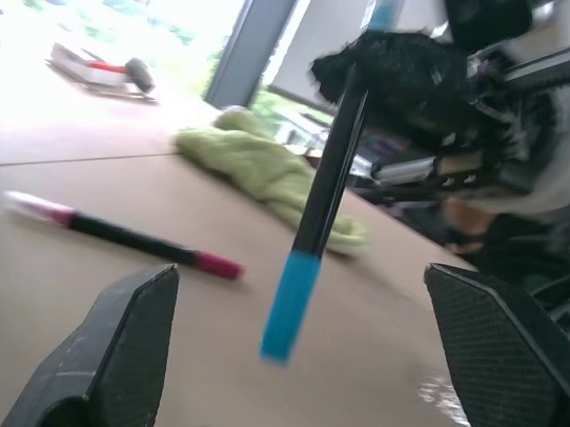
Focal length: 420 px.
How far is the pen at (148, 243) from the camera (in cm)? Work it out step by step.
Real span ≈ 14.5 cm
Edge pixels: (6, 196), (240, 274)
Span in pixels = √((240 - 6)² + (274 - 196)²) = 247 px
Distance from the camera = focal length · real span / span in pixels = 420 · 14.5 / 247 = 24.7 cm
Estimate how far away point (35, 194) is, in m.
0.249
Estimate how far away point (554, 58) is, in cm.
15.0
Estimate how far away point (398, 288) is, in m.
0.392
